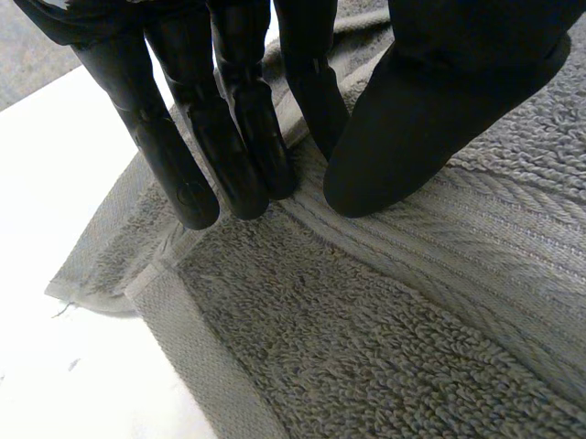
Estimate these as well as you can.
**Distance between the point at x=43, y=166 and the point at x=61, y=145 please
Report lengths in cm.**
Approx. 3.6 cm

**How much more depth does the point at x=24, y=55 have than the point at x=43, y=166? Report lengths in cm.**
Approx. 12.5 cm

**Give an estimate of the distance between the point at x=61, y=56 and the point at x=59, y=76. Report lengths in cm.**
Approx. 3.1 cm

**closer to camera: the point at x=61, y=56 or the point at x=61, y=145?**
The point at x=61, y=145

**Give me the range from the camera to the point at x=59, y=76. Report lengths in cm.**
Approx. 57.3 cm

